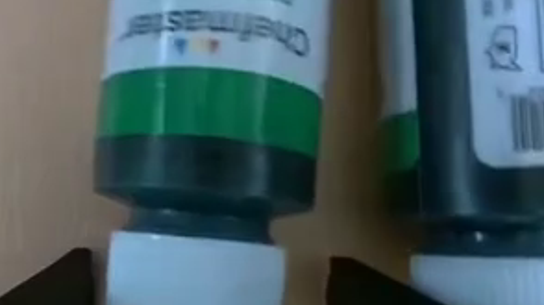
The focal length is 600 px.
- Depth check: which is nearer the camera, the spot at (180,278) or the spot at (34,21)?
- The spot at (180,278)
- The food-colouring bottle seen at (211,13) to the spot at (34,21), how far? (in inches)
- Around 1.6 inches
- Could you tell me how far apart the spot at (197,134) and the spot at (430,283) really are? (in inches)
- Around 1.6 inches
